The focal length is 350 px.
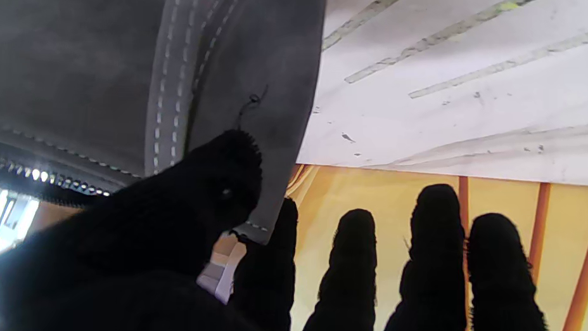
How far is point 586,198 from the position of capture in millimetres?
357

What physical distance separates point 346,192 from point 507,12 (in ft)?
1.20

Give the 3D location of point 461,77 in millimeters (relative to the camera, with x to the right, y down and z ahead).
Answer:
(125, -65, 253)

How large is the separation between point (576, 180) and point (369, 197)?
9.60 inches

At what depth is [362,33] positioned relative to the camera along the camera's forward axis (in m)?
0.24

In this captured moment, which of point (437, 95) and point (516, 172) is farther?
point (516, 172)

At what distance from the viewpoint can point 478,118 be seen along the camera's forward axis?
303 millimetres

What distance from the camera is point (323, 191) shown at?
552 millimetres

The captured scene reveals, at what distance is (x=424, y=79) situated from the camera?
0.887 feet

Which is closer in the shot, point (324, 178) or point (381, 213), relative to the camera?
point (381, 213)

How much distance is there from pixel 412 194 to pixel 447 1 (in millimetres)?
313

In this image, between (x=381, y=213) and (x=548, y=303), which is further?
(x=381, y=213)

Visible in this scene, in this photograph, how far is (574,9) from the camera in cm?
17.1

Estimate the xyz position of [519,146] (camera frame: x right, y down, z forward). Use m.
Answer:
(0.222, -0.018, 0.327)

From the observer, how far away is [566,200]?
1.201 ft

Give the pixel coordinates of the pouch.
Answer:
(102, 52)

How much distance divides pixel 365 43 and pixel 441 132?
5.98 inches

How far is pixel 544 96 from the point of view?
0.806ft
